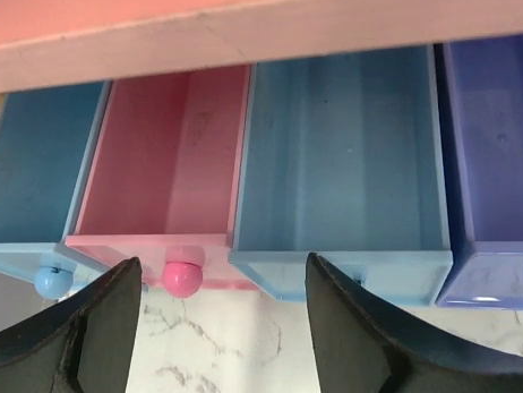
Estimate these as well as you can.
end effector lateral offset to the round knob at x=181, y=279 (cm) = left 1.8
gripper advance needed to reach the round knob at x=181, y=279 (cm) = 2.0
